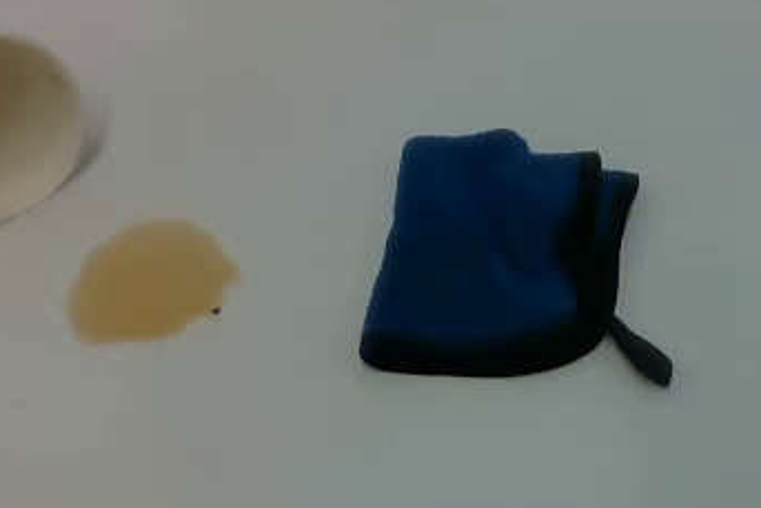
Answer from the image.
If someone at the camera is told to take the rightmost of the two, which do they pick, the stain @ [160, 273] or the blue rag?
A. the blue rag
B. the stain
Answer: A. the blue rag
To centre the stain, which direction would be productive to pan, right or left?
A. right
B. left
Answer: B. left
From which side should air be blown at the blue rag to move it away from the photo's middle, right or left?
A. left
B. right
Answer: A. left
